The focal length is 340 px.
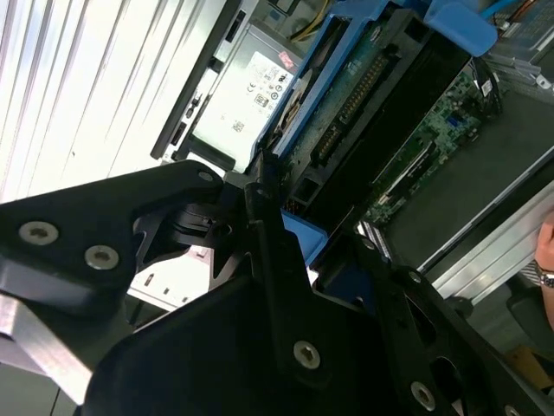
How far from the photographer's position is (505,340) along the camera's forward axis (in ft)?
6.66

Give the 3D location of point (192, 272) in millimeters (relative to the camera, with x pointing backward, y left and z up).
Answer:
(-647, 157, -127)

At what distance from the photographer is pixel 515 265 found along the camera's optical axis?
63.1 centimetres

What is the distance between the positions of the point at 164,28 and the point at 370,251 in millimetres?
436

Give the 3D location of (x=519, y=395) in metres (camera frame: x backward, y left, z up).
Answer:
(-0.086, -0.062, -0.048)

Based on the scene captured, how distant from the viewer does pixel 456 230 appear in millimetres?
394

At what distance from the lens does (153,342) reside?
0.204 ft

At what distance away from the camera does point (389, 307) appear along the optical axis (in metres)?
0.09

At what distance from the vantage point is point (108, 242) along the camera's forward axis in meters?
0.07

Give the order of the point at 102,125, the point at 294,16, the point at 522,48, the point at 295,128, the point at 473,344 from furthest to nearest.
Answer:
the point at 102,125, the point at 294,16, the point at 522,48, the point at 295,128, the point at 473,344

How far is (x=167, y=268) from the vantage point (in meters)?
0.64

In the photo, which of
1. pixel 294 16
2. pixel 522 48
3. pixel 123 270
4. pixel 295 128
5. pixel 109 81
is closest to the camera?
pixel 123 270

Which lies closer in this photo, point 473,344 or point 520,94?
point 473,344

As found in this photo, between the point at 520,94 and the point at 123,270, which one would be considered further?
the point at 520,94

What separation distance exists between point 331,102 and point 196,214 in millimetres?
69

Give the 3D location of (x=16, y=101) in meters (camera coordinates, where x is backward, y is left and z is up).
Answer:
(-0.488, 0.374, 0.149)

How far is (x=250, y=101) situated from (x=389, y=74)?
22.8 cm

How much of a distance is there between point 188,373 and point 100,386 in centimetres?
1.4

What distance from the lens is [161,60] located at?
458 millimetres

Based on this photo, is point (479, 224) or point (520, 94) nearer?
point (479, 224)

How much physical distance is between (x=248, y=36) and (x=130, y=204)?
258 mm

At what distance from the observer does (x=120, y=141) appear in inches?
20.38

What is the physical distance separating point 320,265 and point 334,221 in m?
0.02
